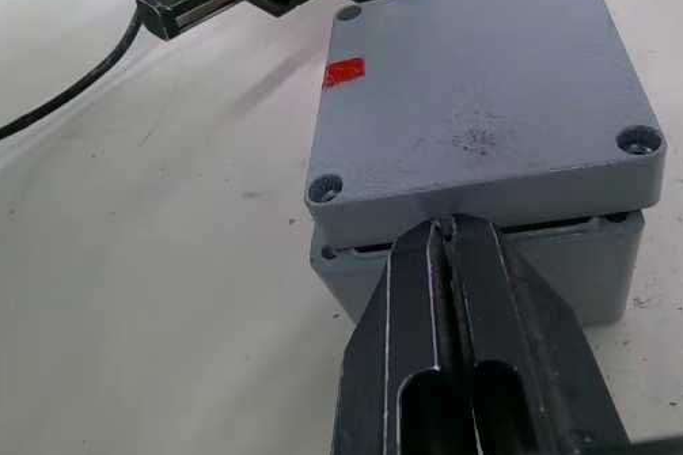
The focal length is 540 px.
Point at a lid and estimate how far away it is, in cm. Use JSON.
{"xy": [477, 98], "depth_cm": 11.1}
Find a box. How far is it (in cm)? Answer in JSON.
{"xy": [592, 262], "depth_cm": 10.9}
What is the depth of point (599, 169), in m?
0.093
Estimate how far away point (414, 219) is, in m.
0.102
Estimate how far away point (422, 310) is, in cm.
7.5
